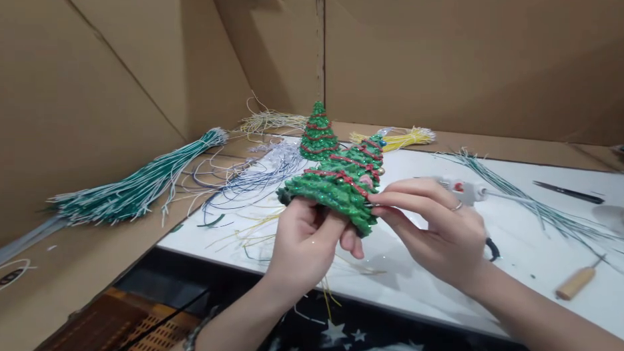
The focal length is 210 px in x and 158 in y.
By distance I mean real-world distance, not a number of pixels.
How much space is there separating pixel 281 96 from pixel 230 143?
0.304 m

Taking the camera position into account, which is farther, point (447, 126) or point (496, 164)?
point (447, 126)

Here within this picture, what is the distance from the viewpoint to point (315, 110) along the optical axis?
16.42 inches

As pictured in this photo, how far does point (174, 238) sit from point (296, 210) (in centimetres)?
24.7

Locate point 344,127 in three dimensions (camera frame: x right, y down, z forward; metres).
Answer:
(0.109, -0.216, 0.677)

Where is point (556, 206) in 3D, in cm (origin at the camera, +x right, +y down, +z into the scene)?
(42.7, 7.1, 34.9)

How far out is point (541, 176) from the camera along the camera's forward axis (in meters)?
0.418

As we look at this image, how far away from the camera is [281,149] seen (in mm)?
534

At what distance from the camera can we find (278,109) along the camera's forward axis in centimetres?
73.2

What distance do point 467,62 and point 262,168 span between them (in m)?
0.677

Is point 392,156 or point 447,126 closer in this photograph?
point 392,156

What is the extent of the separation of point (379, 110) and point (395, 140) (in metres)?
0.208

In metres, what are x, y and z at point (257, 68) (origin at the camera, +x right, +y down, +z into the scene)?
(-0.173, -0.454, 0.630)

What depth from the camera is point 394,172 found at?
45.8 centimetres

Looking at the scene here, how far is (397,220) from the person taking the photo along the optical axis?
17.7cm

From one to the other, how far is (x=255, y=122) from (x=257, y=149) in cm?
19.4

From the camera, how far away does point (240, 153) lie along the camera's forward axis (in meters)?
0.518

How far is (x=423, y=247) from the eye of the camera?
6.90 inches

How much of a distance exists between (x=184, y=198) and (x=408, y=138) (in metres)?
0.512

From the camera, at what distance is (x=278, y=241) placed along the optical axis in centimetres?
18.9
